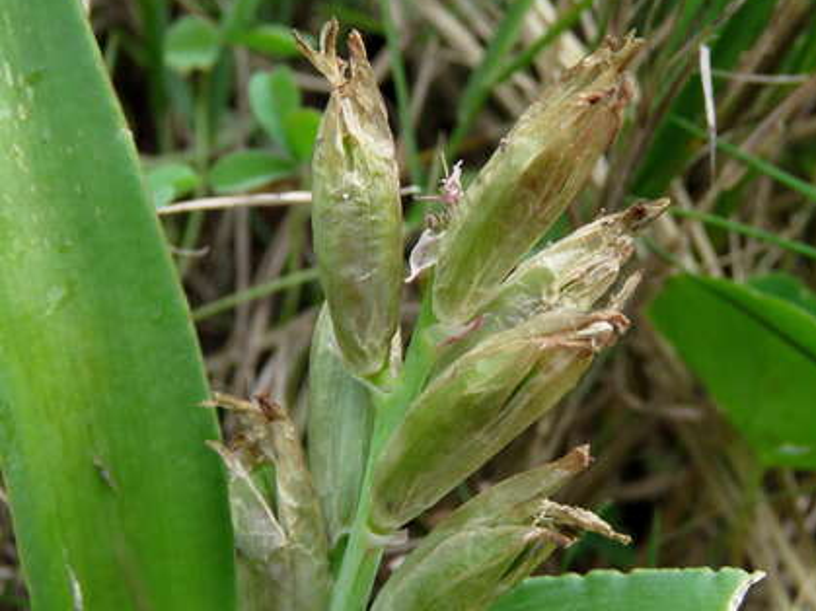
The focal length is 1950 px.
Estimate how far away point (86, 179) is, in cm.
15.2
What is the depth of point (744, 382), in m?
0.22
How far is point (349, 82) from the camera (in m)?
0.15
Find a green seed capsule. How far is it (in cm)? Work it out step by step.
Position in the image: (355, 209)
Opposite edges: (332, 22), (370, 376)
Span in the image = sqrt((370 - 332)**2 + (376 - 22)**2) = 356 px
Real span ~ 2.8 cm
Distance = focal length * real span / span in the image = 1950 * 2.8 / 356 = 15.3 cm
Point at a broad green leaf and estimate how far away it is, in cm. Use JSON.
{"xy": [766, 362], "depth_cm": 21.2}
